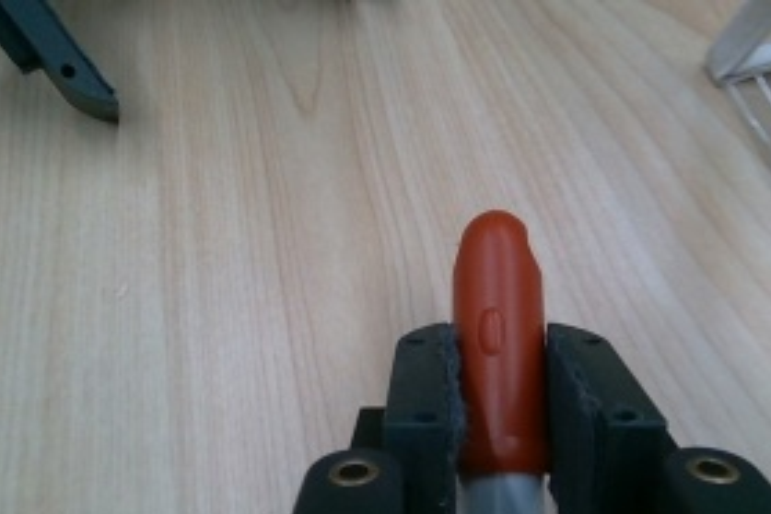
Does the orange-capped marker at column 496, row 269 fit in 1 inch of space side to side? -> Yes
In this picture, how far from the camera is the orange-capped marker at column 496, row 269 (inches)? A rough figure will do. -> 4 inches
